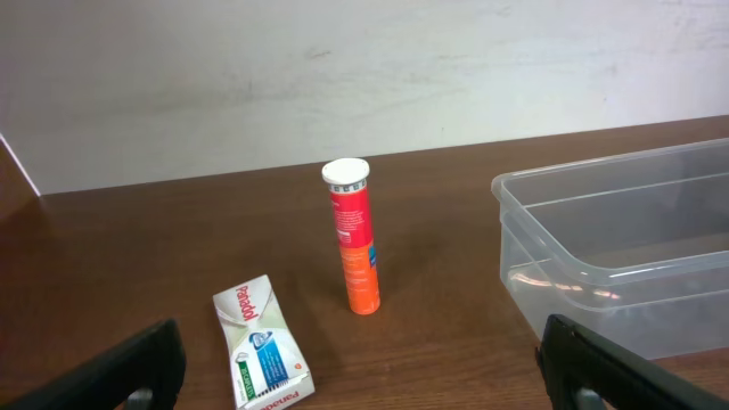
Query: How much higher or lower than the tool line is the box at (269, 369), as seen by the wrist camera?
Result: down: 13.7 cm
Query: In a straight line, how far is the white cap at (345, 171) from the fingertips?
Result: roughly 18.2 cm
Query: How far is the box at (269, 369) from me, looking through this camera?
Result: roughly 25.0 cm
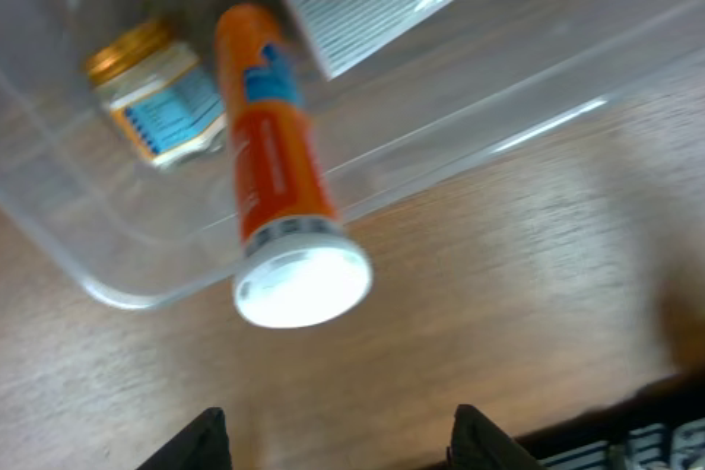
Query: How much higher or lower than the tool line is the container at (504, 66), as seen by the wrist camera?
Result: up: 5.7 cm
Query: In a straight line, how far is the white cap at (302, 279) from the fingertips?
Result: roughly 3.7 cm
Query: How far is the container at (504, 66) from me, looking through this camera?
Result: roughly 23.1 cm
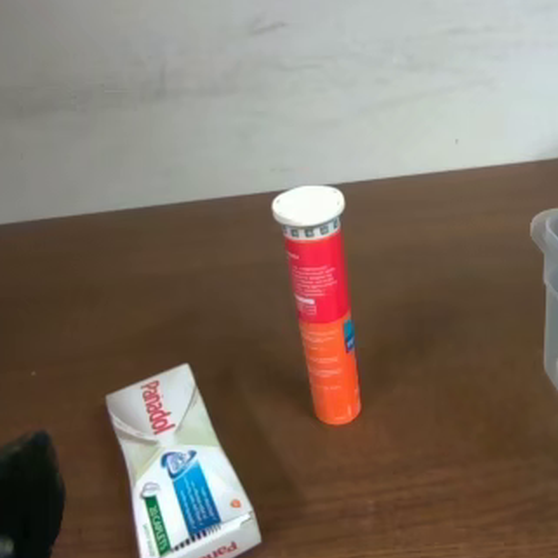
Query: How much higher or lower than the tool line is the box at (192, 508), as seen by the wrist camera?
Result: down: 13.7 cm
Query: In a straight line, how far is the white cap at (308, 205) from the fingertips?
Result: roughly 18.2 cm
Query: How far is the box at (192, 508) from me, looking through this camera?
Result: roughly 25.0 cm
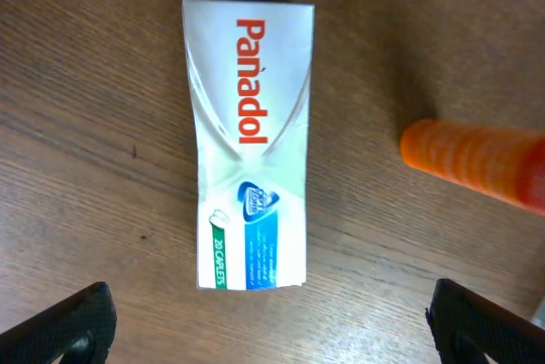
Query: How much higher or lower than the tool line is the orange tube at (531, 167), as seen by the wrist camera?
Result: up: 3.1 cm
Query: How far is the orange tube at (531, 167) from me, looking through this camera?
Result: roughly 10.3 cm
